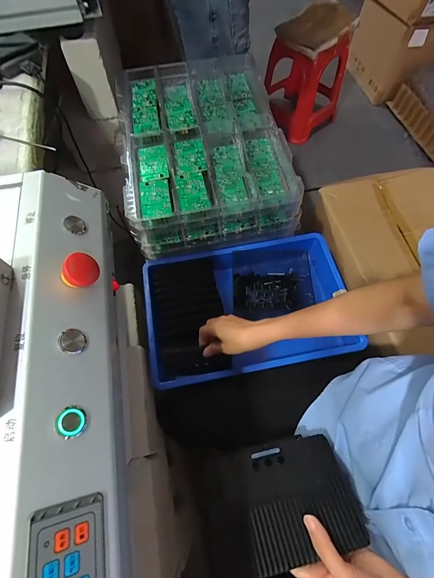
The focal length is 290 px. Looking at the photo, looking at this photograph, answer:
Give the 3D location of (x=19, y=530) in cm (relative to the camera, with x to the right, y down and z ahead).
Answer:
(-11.3, 13.8, 16.5)

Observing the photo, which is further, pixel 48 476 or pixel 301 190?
pixel 301 190

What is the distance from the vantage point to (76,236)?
0.923 feet

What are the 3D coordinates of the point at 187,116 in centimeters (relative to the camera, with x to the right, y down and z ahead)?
(-7.1, -40.9, 68.1)

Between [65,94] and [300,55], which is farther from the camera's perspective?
[300,55]

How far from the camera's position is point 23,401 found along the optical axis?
19.6 cm

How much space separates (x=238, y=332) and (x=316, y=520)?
0.865 ft

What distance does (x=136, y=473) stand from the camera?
0.47m

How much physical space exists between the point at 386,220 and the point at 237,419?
2.419 ft

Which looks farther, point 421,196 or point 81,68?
point 421,196

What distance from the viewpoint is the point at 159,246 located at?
64.6cm

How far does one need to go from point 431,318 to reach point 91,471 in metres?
0.42

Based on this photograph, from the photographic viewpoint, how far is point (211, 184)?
612 mm

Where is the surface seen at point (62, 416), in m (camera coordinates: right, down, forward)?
(-0.108, 0.090, 0.203)

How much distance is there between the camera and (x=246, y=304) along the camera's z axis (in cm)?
66.9

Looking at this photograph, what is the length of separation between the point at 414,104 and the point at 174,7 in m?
1.39

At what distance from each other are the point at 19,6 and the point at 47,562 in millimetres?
1021

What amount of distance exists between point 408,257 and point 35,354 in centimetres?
94.7

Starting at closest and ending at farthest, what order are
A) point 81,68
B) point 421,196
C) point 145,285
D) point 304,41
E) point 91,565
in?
point 91,565, point 145,285, point 81,68, point 421,196, point 304,41

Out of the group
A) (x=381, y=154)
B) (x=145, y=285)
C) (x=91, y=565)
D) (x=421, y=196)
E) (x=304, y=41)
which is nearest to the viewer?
(x=91, y=565)

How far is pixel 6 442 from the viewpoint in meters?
0.18

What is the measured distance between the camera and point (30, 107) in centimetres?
56.8

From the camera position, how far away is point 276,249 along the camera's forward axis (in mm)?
703
